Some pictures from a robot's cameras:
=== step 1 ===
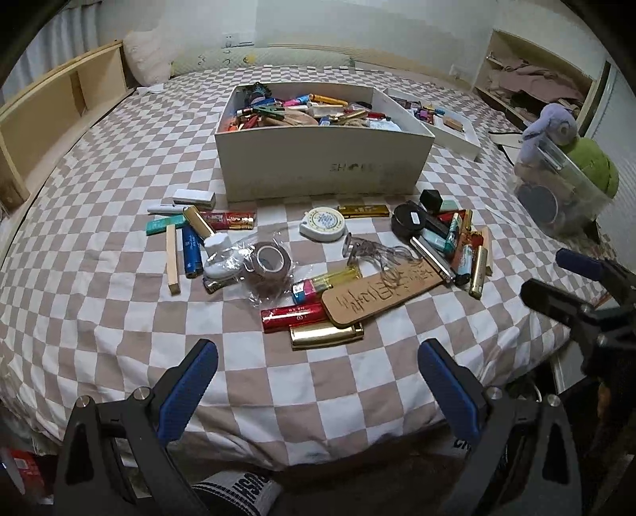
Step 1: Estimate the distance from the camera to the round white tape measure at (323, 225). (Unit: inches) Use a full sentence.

Along the camera's viewing axis, the round white tape measure at (323, 225) is 11.9 inches out.

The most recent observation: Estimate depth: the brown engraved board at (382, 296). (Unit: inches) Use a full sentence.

Measured from the camera, the brown engraved board at (382, 296) is 10.0 inches away.

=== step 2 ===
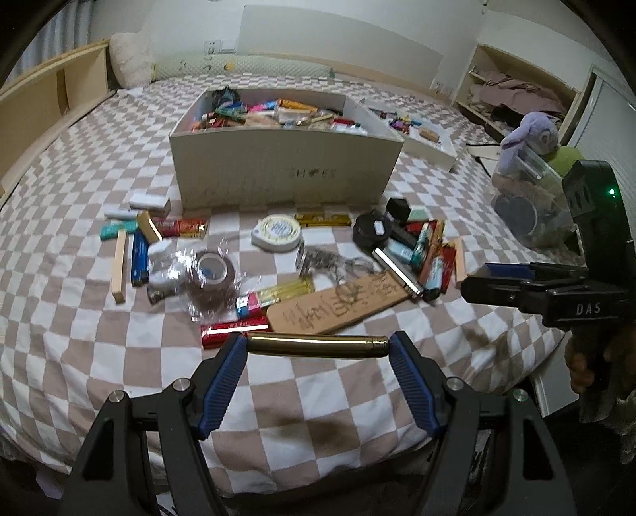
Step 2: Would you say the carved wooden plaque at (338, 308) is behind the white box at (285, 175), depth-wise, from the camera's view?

Nope

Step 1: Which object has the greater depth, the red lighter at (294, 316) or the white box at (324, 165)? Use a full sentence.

Of the pair the red lighter at (294, 316) and the white box at (324, 165), the one farther out is the white box.

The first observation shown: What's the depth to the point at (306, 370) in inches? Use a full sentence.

The camera sees the point at (306, 370) at a depth of 8.4 inches.

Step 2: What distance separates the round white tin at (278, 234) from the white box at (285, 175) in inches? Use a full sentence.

The distance separating the round white tin at (278, 234) and the white box at (285, 175) is roughly 3.4 inches.

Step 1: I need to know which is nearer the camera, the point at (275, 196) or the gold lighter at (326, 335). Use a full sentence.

Checking the point at (275, 196) against the gold lighter at (326, 335), the one with less depth is the gold lighter at (326, 335).

